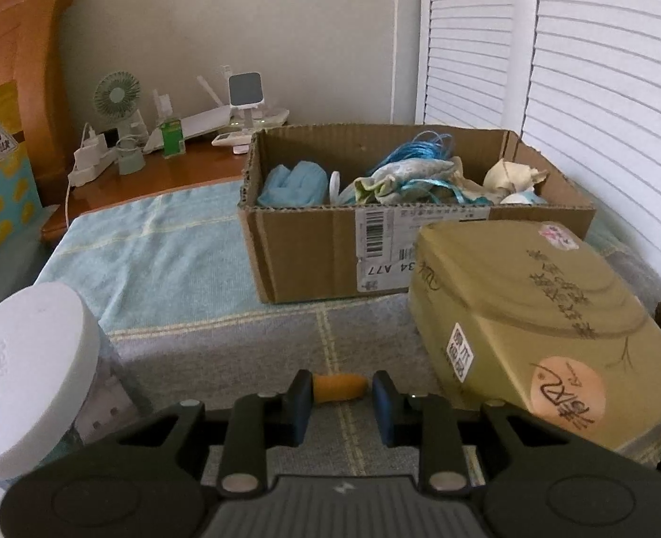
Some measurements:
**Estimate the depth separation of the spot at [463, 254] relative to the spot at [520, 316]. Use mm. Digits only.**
33

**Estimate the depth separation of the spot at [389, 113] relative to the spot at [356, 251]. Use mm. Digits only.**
688

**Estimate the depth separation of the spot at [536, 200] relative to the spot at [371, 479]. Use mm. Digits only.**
149

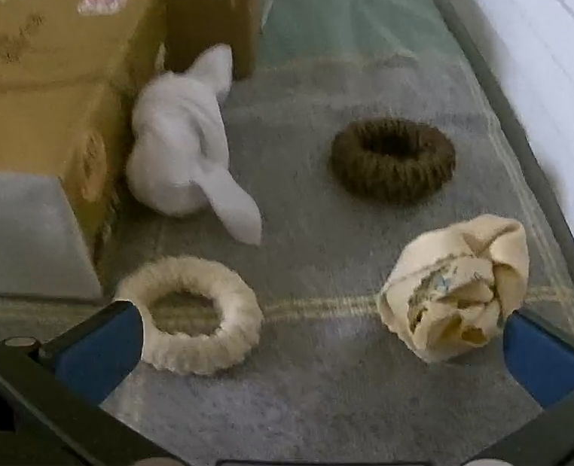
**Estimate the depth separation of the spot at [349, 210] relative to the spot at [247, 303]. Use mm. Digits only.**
37

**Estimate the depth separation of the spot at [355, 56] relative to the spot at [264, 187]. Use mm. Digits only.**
68

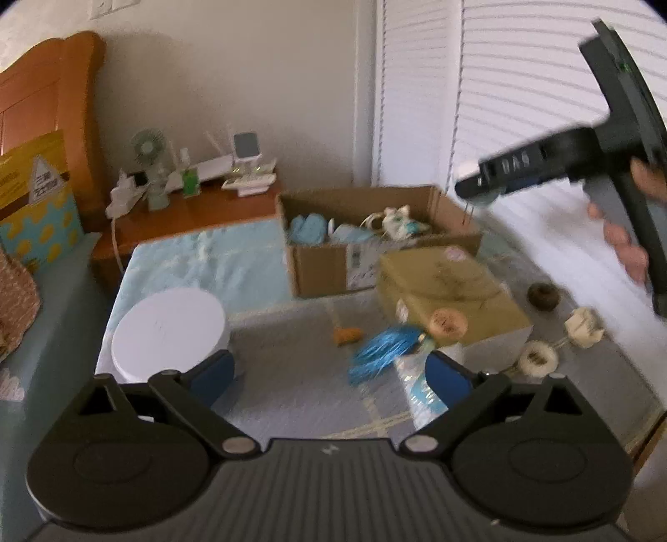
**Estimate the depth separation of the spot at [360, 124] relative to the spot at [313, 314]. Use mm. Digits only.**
616

